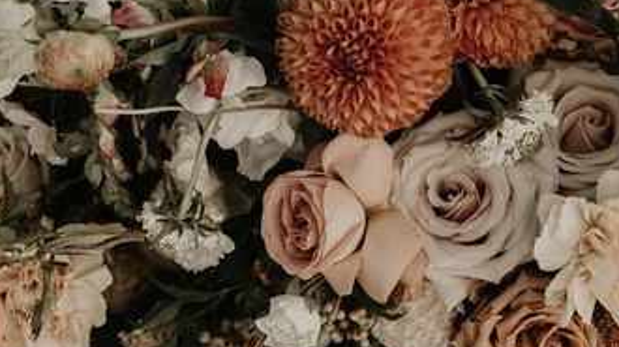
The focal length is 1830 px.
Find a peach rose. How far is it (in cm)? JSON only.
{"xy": [344, 222], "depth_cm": 94.2}
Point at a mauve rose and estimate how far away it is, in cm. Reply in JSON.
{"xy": [469, 205], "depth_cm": 95.1}
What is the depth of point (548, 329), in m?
0.975
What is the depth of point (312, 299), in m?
0.989
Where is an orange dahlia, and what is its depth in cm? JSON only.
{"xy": [364, 45], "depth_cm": 89.1}
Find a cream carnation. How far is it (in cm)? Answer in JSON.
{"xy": [610, 248], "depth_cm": 93.3}
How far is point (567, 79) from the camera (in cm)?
97.3
